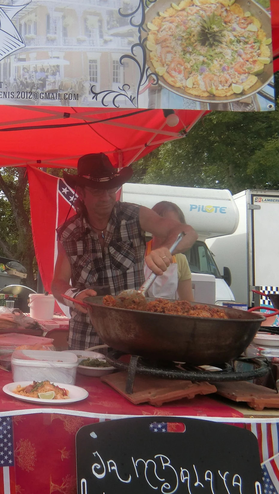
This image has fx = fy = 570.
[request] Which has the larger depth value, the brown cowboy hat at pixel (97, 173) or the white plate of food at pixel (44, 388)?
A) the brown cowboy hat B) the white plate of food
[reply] A) the brown cowboy hat
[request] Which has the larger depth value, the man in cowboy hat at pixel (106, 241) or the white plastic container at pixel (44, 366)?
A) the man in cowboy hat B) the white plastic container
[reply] A) the man in cowboy hat
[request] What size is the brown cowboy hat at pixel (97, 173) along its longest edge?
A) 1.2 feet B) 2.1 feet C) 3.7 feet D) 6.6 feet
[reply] A) 1.2 feet
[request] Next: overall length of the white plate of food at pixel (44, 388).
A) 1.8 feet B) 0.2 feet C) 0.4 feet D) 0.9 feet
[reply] D) 0.9 feet
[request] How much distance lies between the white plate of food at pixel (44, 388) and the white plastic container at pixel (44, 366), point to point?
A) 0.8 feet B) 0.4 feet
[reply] B) 0.4 feet
